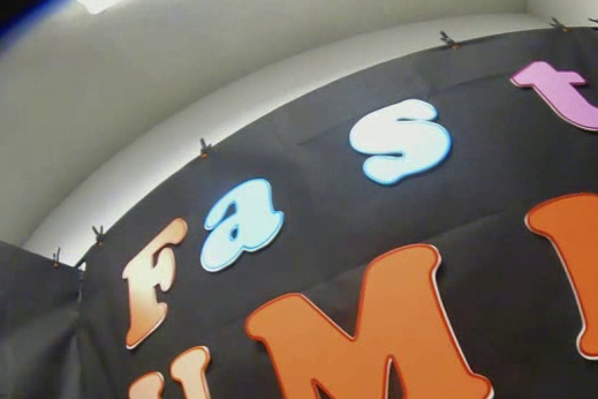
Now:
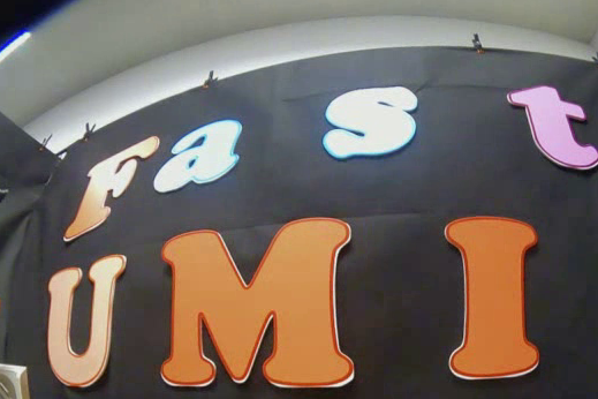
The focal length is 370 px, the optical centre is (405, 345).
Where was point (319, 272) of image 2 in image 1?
[423, 301]
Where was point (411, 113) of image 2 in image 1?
[436, 121]
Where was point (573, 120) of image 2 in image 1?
[577, 86]
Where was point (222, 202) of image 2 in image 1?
[288, 262]
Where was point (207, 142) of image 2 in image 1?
[240, 208]
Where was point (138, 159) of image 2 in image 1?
[172, 246]
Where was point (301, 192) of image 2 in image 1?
[366, 228]
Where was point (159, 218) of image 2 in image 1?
[226, 298]
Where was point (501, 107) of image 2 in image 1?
[512, 92]
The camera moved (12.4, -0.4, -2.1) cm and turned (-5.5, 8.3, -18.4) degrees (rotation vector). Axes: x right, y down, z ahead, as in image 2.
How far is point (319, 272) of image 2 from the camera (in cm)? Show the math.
Match in image 1: (423, 301)
Lens distortion: too large to triangulate
Depth by eye ≈ 58.0 cm
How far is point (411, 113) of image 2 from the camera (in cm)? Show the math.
Match in image 1: (436, 121)
Lens distortion: too large to triangulate
Depth by eye ≈ 61.2 cm
